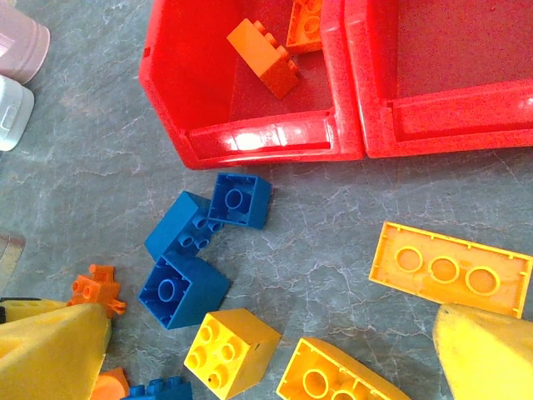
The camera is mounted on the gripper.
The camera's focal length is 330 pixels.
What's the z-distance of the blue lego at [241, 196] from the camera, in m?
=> 0.205 m.
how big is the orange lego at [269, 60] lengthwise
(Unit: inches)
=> 2.2 in.
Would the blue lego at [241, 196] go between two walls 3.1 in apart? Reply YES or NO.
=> YES.
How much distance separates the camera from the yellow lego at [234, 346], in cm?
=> 16.4 cm.
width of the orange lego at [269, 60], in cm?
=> 2.2 cm.
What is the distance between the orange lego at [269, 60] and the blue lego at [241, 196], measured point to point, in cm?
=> 8.8 cm.
